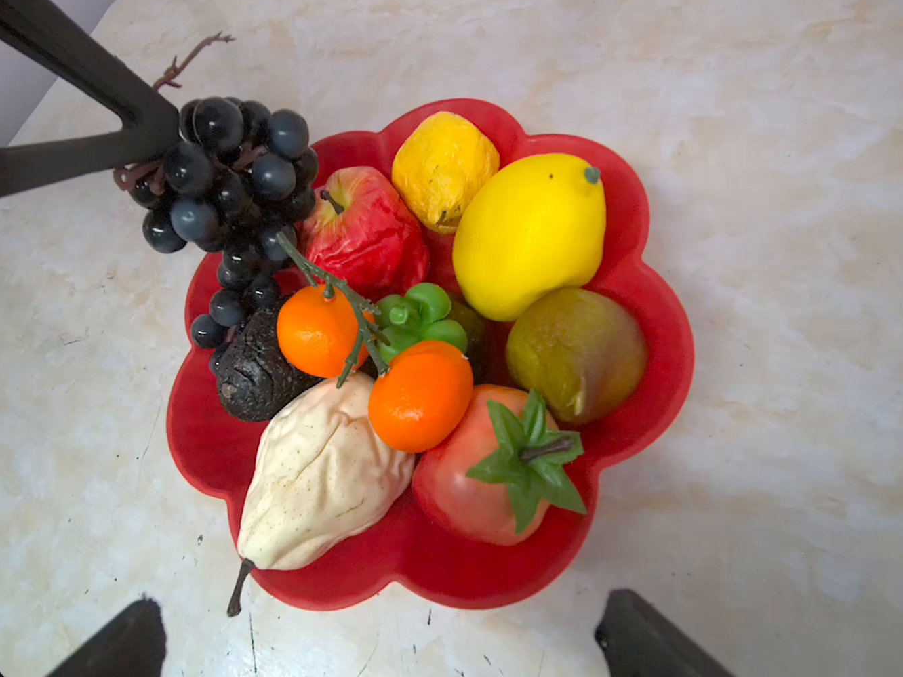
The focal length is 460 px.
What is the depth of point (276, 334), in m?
0.223
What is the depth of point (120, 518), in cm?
29.3
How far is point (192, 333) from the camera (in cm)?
25.2
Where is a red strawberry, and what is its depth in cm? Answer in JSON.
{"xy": [459, 479], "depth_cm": 17.0}
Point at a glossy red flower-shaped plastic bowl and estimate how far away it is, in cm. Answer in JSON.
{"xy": [661, 368], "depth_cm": 18.3}
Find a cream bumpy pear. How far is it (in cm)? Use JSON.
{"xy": [320, 479], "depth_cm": 18.7}
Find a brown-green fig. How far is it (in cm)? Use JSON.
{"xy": [576, 354], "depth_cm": 16.9}
